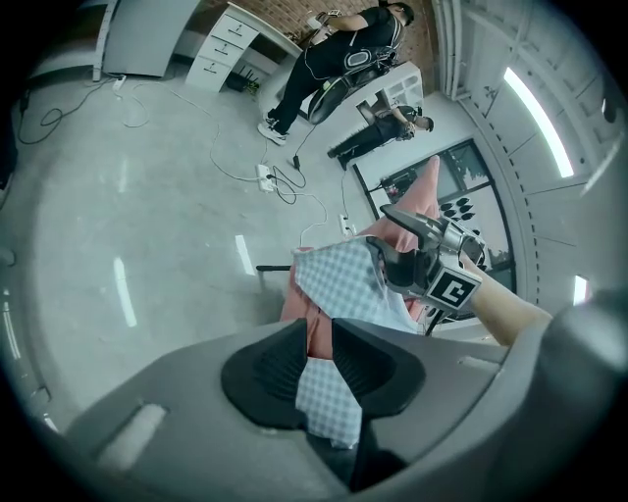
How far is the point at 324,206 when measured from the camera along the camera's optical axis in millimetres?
1508

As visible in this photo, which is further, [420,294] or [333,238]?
[333,238]

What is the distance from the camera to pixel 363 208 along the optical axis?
2545 millimetres

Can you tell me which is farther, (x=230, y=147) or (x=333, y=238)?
(x=333, y=238)

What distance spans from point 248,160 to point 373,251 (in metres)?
1.08

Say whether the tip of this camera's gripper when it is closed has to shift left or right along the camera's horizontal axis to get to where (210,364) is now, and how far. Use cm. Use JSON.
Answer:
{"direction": "left", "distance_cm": 5.3}

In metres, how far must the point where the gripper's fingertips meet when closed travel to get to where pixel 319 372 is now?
0.26

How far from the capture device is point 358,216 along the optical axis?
2.21 meters

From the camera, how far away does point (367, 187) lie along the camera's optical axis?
294.1 centimetres

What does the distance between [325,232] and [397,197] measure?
2.40 meters

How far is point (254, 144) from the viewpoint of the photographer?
1.01 metres

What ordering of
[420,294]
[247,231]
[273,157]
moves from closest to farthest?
[420,294], [247,231], [273,157]

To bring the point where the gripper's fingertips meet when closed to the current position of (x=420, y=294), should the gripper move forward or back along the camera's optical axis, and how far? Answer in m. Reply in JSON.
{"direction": "forward", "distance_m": 0.078}

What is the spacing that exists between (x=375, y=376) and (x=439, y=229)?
0.22 meters

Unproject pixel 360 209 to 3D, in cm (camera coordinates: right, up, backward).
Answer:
(73.5, 60.6, -239.9)

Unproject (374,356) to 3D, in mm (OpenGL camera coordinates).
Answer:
(31, -59, -65)

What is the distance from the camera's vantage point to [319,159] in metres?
1.82

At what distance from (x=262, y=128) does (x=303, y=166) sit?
551mm

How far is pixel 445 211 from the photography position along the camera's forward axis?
94.22 inches

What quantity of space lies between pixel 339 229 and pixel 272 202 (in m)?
0.82

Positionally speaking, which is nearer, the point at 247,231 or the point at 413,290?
the point at 413,290

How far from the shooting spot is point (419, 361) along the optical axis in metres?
0.05

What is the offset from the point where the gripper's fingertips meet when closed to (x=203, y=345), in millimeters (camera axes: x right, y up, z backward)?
(-68, 0, 52)

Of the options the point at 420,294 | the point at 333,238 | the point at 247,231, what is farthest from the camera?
the point at 333,238

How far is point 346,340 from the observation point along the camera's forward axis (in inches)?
3.54

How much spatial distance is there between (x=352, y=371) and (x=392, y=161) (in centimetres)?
335.8

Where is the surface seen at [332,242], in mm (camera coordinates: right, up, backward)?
(146, 25, -1400)
